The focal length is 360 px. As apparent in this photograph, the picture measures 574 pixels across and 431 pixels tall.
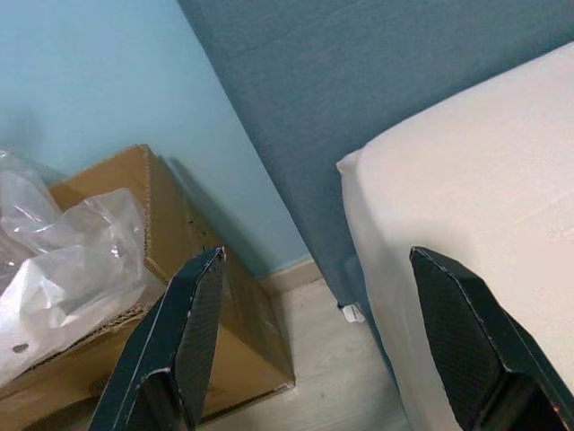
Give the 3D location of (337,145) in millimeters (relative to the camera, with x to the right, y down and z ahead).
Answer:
(57, -72, 399)

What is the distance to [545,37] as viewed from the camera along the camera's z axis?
14.59 inches

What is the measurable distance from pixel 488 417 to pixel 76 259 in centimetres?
32.9

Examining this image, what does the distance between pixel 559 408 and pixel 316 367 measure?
27.65 inches

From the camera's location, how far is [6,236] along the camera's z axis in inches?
14.25

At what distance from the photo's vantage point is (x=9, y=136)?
451 millimetres

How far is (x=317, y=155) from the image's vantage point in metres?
0.403

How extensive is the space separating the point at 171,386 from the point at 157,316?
0.048 ft

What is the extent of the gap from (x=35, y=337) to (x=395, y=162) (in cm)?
32.8

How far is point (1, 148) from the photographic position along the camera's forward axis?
1.503 feet

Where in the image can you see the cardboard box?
[170, 220]

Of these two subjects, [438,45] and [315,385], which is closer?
[438,45]

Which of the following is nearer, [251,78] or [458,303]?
[458,303]

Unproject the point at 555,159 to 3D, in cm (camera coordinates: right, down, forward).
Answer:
(18.5, -3.5, 24.6)

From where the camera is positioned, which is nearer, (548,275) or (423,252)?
(423,252)

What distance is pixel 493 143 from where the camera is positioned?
10.98 inches

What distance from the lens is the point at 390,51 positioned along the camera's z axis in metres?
0.344

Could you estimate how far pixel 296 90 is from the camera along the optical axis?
0.350 metres

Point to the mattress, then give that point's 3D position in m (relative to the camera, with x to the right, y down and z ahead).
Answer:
(465, 197), at (0.125, -0.009, 0.251)
